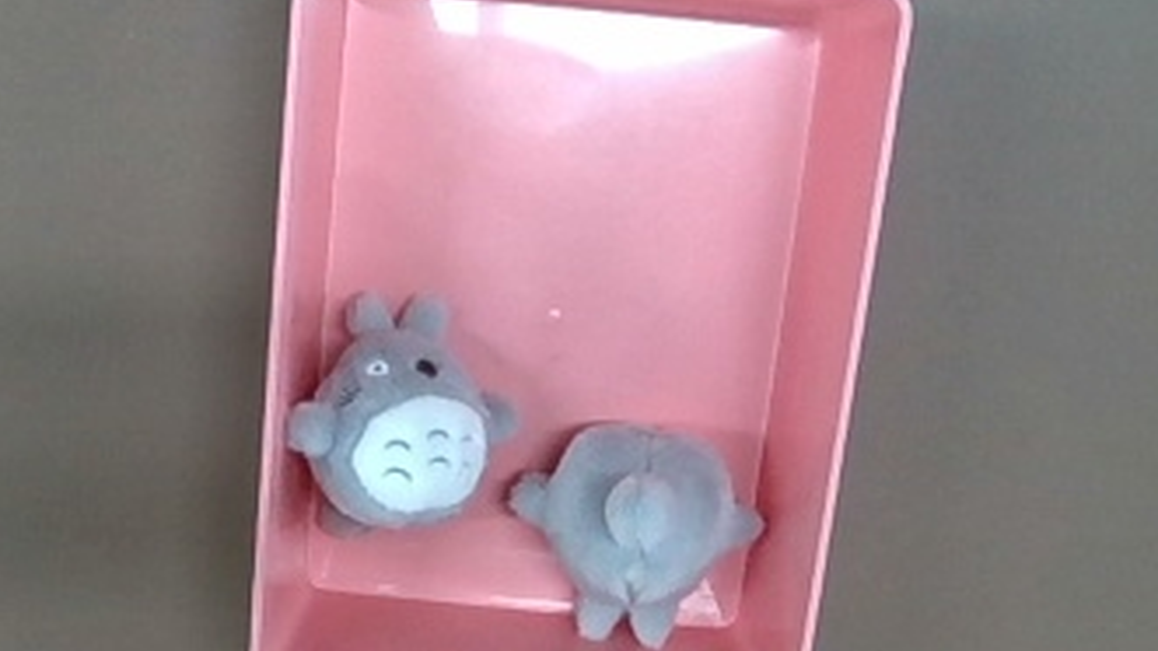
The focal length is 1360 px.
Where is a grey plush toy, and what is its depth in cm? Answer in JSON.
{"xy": [638, 516], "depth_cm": 57.9}
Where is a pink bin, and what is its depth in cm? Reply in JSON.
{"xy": [624, 155], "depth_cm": 63.5}
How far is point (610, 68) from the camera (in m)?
0.63
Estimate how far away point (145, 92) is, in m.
0.64
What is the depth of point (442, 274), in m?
0.65
